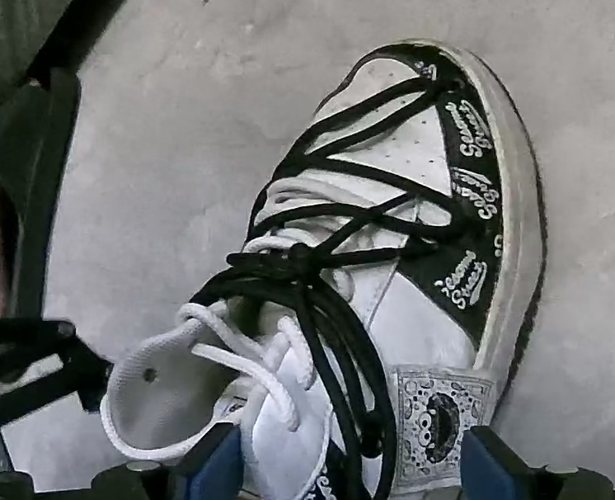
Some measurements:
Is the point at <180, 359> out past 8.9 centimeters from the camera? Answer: Yes.
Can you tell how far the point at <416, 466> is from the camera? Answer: Approximately 18.6 centimeters.
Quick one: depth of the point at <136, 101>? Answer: Approximately 46.4 centimeters.
